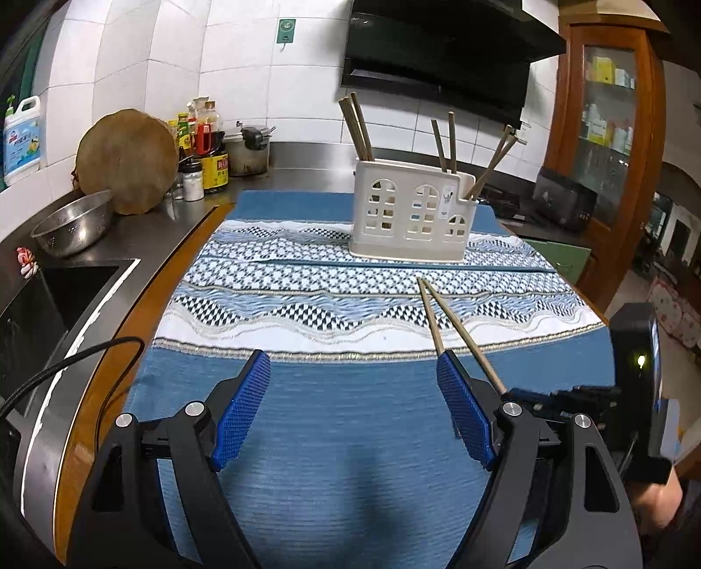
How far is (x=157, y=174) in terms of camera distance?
1.693 ft

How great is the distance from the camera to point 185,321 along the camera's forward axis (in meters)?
0.256

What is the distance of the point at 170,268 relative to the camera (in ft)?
1.161

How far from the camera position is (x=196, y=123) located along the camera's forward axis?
23.67 inches

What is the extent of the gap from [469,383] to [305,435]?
14.8 centimetres

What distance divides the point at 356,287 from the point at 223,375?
0.648ft

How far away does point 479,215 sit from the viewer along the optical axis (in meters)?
0.650

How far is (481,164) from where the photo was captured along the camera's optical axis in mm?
1177

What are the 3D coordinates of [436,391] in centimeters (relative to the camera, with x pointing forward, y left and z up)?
(22.6, -7.6, -9.9)

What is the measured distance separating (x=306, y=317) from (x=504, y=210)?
978 millimetres

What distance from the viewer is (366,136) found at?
12.42 inches

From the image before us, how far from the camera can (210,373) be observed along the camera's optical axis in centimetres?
21.3

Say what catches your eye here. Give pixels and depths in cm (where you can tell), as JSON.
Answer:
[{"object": "chopsticks", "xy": [465, 336], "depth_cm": 28.8}, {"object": "round wooden board", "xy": [127, 161]}, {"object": "sink", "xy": [52, 297]}, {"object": "steel colander", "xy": [72, 223]}, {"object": "holder", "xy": [412, 215], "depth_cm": 37.5}]

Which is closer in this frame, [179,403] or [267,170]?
[179,403]

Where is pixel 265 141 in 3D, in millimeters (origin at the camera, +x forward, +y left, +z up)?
(857, 323, 521)

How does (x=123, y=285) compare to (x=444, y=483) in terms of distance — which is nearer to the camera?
(x=444, y=483)

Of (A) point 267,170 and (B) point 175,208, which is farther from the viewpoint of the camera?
(A) point 267,170

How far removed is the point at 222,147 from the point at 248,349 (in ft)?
2.329
